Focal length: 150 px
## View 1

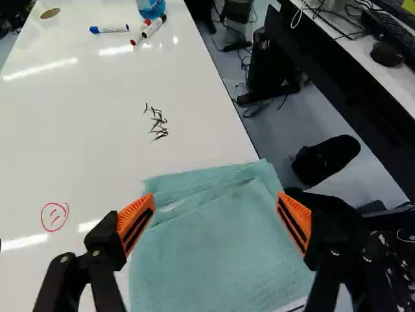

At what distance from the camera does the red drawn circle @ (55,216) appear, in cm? 25 cm
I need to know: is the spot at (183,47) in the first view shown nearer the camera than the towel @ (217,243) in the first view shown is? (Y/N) N
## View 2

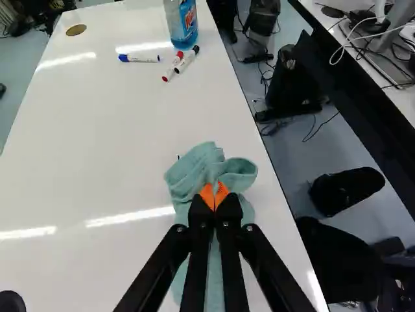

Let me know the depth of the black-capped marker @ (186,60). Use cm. 45 cm
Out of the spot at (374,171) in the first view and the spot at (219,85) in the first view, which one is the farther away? the spot at (374,171) in the first view
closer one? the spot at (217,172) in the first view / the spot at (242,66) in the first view the spot at (217,172) in the first view
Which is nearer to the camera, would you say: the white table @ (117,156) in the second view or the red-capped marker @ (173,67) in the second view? the white table
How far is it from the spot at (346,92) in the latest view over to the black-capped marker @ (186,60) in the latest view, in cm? 55 cm
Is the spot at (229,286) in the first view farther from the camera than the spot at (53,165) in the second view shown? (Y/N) N
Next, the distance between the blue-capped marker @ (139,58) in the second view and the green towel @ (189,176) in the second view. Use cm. 46 cm
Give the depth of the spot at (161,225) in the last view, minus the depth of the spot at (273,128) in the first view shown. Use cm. -99 cm
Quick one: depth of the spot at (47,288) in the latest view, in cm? 23 cm
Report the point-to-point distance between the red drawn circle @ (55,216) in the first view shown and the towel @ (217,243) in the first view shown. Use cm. 27 cm
